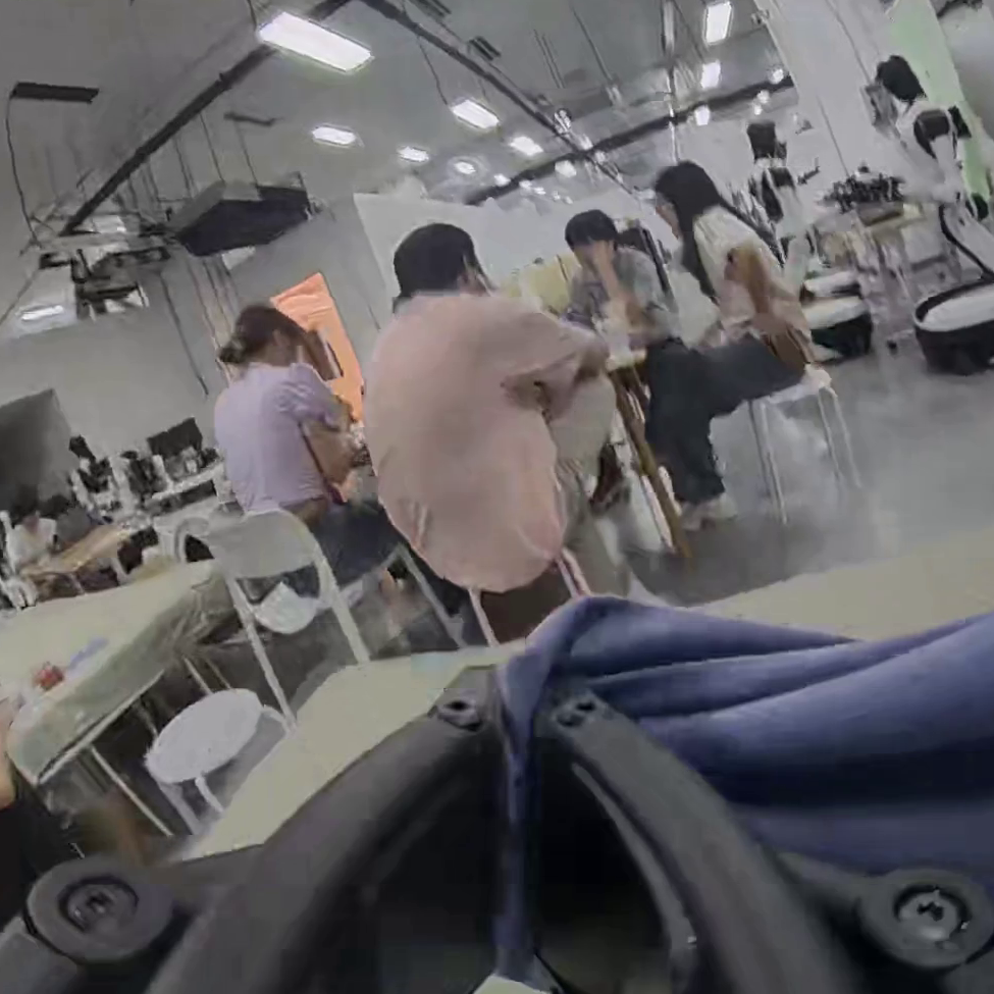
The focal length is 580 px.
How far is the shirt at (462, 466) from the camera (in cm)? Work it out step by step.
Actual size ≈ 63.4 cm
Edge pixels: (442, 576), (495, 294)
Size in pixels = √((495 − 442)² + (576 − 294)²) = 287 px
Distance from the camera = focal length × actual size ÷ size in pixels = 580 × 63.4 ÷ 287 = 128.1 cm
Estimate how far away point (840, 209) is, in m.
2.821
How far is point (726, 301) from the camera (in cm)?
159.0
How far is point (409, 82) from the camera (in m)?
6.529
